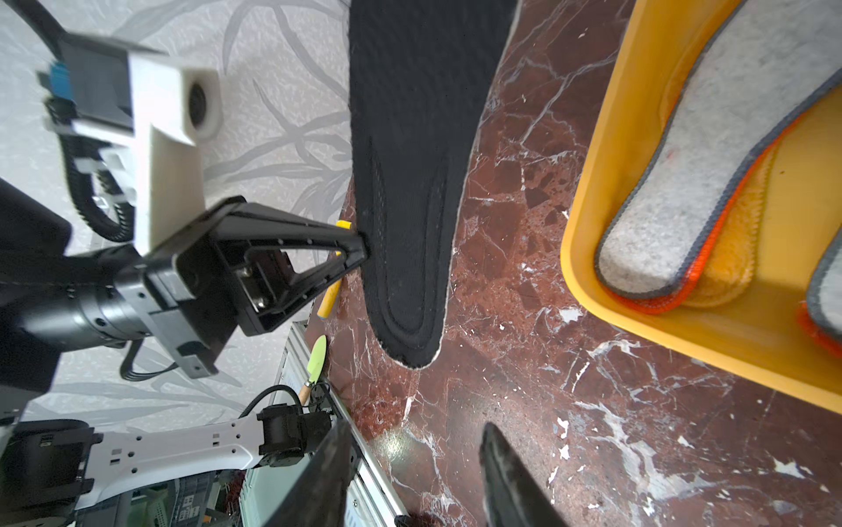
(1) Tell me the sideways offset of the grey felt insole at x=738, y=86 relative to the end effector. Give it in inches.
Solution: 9.1 in right
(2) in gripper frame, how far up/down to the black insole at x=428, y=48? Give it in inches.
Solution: 4.2 in up
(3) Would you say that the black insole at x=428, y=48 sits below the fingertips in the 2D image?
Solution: no
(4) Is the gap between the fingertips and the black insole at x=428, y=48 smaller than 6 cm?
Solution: no
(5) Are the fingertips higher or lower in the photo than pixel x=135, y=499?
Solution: higher
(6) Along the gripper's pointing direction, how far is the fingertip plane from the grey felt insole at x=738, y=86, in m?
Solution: 0.181 m
